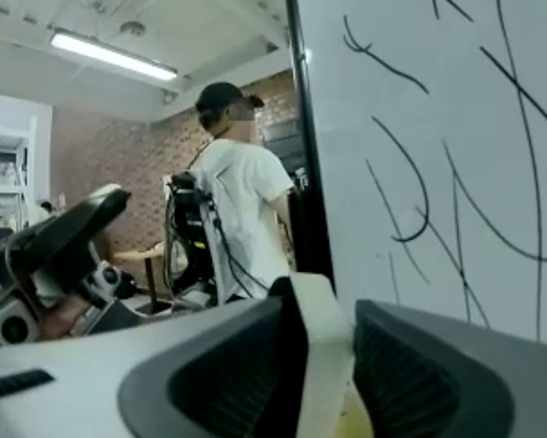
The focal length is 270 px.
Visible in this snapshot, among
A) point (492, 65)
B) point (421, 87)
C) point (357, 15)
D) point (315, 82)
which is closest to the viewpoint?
point (492, 65)

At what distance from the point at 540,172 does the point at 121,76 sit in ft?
12.61

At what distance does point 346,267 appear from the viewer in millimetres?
194

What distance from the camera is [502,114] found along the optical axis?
2.88 inches

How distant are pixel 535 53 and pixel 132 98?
402.6 cm

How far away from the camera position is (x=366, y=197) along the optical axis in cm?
15.9

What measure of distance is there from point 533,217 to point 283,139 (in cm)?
201.8

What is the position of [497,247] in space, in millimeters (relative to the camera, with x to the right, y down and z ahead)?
(87, 16, 87)

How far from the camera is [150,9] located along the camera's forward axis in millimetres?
1889

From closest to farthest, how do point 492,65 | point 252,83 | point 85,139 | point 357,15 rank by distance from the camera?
point 492,65 < point 357,15 < point 252,83 < point 85,139

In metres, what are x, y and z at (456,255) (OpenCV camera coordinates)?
(0.081, 0.019, 0.107)

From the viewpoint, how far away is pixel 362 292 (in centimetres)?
18.0

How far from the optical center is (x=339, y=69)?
160mm

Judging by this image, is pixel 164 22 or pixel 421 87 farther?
pixel 164 22

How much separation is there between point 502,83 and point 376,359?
11.2 centimetres

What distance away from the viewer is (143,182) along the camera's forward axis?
3786 millimetres

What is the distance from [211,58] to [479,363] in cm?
354.4

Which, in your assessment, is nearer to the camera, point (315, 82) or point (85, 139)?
point (315, 82)

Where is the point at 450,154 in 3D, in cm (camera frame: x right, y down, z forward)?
(7.6, -2.6, 9.9)

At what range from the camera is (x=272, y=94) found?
2.65 metres

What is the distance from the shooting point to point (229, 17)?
2141 mm

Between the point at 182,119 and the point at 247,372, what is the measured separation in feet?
12.24

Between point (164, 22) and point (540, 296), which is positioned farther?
point (164, 22)
